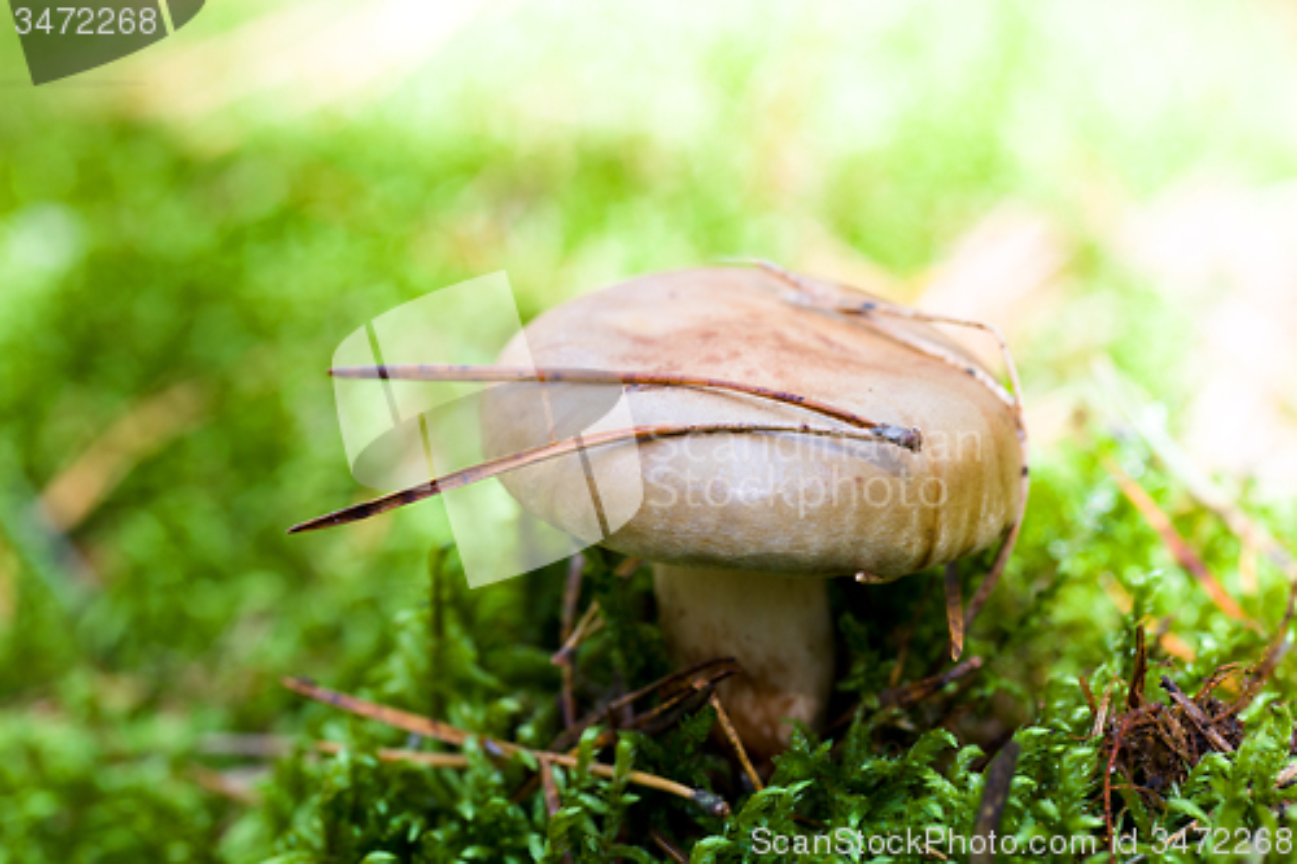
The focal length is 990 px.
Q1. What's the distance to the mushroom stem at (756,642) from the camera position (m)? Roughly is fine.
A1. Along the camera's viewing axis, the mushroom stem at (756,642) is 0.11 m out.

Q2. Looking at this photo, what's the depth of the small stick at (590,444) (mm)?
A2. The camera sees the small stick at (590,444) at a depth of 90 mm.

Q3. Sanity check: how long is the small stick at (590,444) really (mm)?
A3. End to end, the small stick at (590,444) spans about 55 mm.

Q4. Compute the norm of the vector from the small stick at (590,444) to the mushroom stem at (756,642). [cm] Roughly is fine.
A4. The real-world distance between the small stick at (590,444) and the mushroom stem at (756,642) is approximately 4 cm.

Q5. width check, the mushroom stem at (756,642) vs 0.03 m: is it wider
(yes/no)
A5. No

